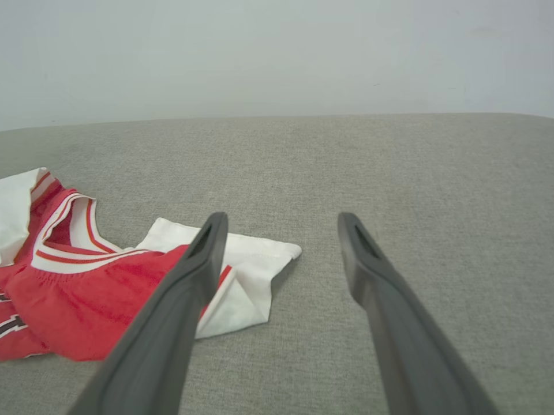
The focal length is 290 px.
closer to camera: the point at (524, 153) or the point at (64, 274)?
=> point at (64, 274)
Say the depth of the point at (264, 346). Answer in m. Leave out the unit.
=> 0.18
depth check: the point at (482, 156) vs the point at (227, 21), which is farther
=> point at (227, 21)
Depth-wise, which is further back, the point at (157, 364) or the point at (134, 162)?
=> point at (134, 162)
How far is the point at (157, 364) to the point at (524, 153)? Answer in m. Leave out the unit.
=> 0.40
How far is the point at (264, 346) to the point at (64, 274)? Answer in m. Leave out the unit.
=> 0.15
